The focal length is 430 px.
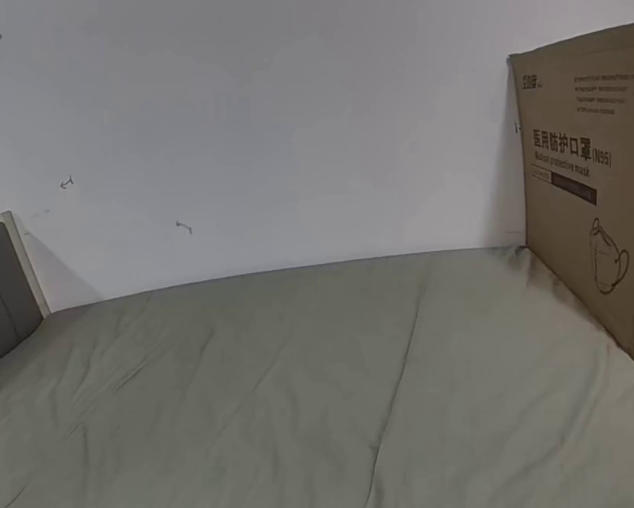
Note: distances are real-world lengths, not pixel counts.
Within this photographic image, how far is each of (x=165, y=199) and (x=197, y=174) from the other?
119mm

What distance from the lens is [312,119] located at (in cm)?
109.0

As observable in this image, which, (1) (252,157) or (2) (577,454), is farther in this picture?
(1) (252,157)

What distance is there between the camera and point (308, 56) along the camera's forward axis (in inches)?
41.09

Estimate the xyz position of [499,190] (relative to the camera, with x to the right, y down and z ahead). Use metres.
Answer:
(0.481, -0.187, 1.107)

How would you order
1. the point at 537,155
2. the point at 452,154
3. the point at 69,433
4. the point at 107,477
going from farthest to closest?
the point at 452,154
the point at 537,155
the point at 69,433
the point at 107,477

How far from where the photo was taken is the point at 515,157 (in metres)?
1.079

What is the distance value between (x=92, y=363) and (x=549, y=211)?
3.532ft

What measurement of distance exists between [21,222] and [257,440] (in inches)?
46.38

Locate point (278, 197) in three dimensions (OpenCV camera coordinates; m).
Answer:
(-0.099, -0.152, 1.152)

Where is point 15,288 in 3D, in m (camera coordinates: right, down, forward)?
(-0.938, 0.061, 1.142)

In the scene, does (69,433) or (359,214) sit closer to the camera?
(69,433)

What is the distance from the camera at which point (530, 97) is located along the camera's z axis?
93.8cm

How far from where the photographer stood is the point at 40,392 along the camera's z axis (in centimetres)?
73.0

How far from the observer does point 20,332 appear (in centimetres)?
111.2

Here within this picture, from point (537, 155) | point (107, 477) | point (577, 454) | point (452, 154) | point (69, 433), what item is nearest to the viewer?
point (577, 454)

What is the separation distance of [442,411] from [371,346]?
0.687 ft

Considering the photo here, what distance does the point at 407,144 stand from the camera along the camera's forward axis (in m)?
1.095

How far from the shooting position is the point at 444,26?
3.272 ft

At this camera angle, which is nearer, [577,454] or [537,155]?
[577,454]

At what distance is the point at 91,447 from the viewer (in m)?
0.536

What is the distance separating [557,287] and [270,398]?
64.3 centimetres

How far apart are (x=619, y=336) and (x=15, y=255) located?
1580mm
